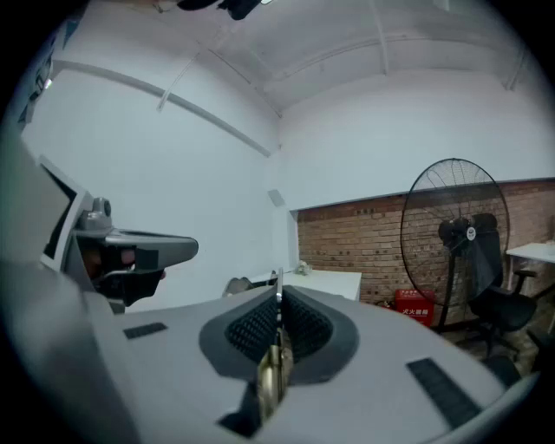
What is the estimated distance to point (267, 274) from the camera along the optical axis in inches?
47.78

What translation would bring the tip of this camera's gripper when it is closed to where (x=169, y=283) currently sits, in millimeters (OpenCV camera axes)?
(-667, 329, 508)

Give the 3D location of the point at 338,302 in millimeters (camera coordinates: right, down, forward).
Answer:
(39, 54, 74)

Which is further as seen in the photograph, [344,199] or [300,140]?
[300,140]

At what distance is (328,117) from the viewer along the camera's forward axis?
1333 mm

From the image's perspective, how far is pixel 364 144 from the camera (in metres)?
1.08

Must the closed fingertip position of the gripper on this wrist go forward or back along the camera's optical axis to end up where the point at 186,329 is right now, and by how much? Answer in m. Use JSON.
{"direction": "back", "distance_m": 0.065}

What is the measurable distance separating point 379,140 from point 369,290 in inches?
59.18

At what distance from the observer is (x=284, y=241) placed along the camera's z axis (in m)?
1.47

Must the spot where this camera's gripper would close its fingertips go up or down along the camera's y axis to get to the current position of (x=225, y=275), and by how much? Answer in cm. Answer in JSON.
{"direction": "down", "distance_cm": 38.0}

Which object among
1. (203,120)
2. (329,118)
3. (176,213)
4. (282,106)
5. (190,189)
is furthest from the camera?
(282,106)

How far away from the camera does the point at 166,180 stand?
2.207 feet

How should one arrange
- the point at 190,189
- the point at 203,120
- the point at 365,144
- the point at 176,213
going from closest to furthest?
the point at 176,213, the point at 190,189, the point at 203,120, the point at 365,144

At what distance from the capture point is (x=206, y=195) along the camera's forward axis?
0.91 meters

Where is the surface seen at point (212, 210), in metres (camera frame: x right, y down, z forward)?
(-0.523, -0.080, 0.940)

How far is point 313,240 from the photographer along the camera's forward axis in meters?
1.50

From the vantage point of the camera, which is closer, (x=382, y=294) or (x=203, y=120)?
(x=203, y=120)

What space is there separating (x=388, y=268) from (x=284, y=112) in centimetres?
254.3

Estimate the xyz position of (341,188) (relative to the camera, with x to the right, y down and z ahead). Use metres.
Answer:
(0.611, -0.320, 1.216)

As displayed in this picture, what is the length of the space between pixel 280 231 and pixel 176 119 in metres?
1.48

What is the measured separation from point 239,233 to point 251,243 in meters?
0.16

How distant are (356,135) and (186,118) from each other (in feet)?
5.32

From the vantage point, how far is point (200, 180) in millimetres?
882

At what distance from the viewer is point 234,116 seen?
112.1cm

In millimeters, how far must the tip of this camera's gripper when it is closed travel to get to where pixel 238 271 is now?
1078

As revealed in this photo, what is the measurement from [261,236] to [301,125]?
1.57 m

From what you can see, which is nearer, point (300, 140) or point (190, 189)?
point (190, 189)
